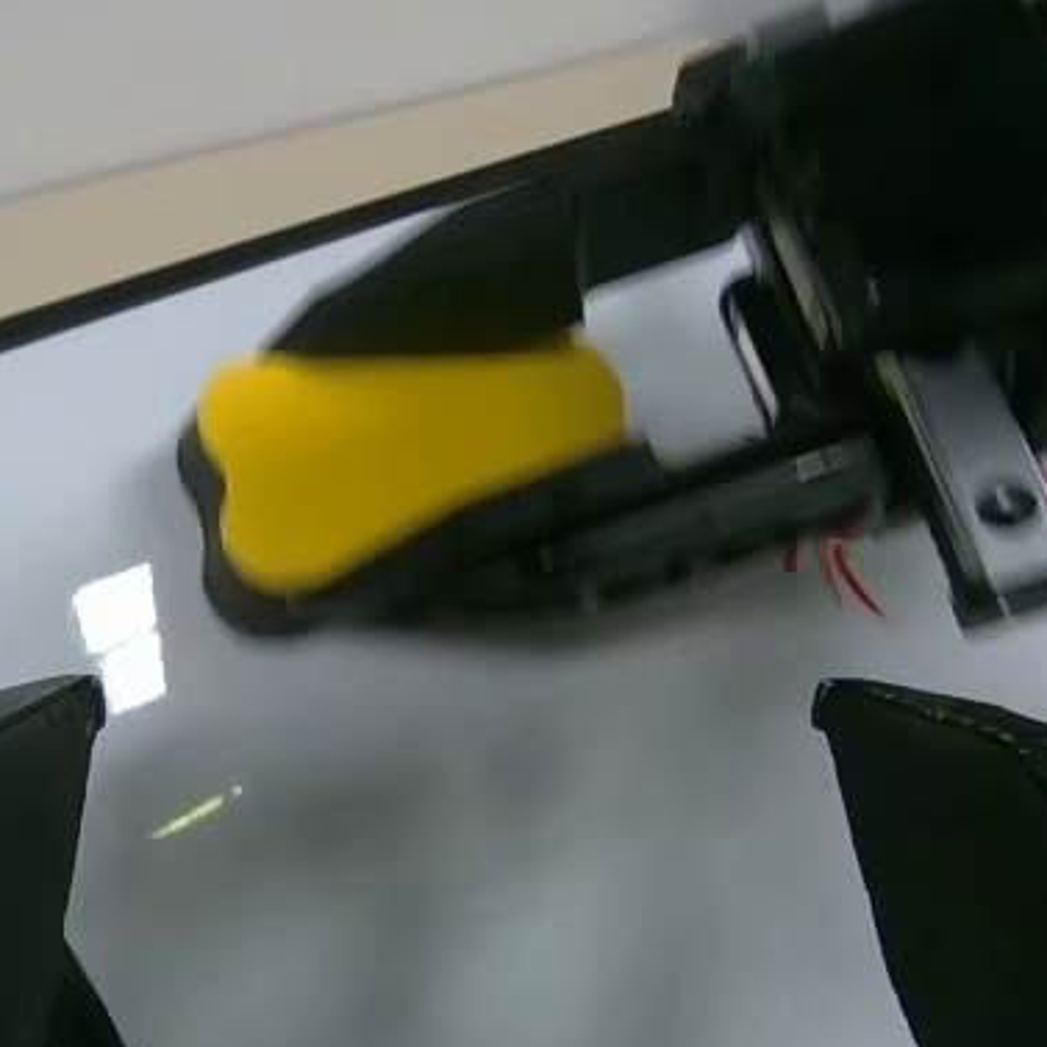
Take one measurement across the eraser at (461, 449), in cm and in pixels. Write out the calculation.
Physical span ≈ 5.8 cm
Opposite edges: (197, 510), (623, 413)
Apparent span = √((623 − 197)² + (510 − 413)²) = 437 px
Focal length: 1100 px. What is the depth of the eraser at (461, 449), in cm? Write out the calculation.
Distance from the camera = focal length × physical span / apparent span = 1100 × 5.8 / 437 = 14.6 cm
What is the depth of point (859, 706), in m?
0.101
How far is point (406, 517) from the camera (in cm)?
13.5
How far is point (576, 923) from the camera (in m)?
0.143
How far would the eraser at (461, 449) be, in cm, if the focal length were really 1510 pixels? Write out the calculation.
Distance from the camera = focal length × physical span / apparent span = 1510 × 5.8 / 437 = 20.0 cm
